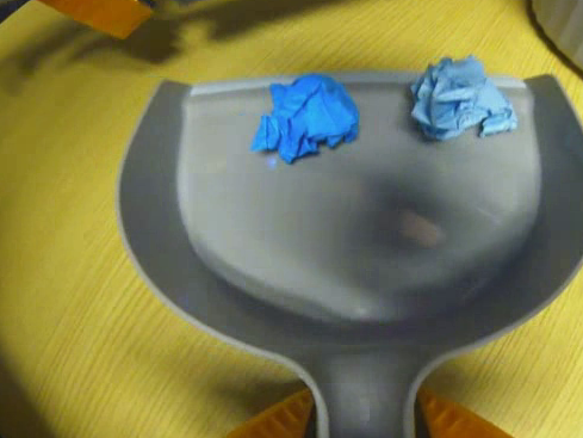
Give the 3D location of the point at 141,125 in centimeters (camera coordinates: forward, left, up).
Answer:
(16.9, 7.4, 5.0)

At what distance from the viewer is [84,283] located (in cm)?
18.8

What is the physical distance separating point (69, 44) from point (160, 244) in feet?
0.944

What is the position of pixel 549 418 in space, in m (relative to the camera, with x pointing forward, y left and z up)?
(0.121, -0.112, -0.104)

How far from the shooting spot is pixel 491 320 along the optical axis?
11.5cm

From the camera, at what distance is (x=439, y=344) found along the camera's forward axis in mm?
113

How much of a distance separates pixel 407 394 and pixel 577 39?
247mm

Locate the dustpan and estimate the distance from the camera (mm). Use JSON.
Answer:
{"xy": [360, 233], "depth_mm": 161}

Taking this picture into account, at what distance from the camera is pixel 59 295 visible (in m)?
0.188

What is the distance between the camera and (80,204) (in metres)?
0.207

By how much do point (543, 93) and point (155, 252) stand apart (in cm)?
20.0

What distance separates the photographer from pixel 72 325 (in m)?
0.180

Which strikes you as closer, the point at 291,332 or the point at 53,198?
the point at 291,332

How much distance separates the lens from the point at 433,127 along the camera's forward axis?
0.516ft

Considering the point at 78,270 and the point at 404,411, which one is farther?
the point at 78,270

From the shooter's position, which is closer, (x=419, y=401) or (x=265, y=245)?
(x=419, y=401)

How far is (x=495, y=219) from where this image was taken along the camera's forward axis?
15.0 centimetres

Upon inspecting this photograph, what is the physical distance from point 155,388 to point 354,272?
11.6 cm
